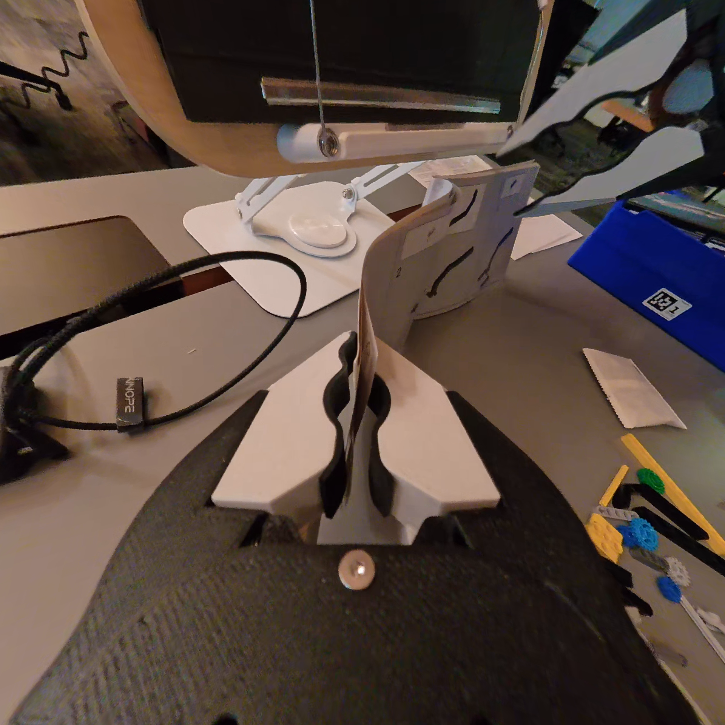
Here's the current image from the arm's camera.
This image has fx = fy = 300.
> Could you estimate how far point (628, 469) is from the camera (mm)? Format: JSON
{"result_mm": 269}
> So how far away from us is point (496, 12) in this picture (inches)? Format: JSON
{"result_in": 7.9}
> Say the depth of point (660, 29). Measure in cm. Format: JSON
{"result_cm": 16.0}
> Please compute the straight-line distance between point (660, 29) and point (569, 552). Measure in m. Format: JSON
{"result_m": 0.264}
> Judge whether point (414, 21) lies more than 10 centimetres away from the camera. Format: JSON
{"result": true}
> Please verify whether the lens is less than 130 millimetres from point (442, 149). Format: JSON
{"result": false}
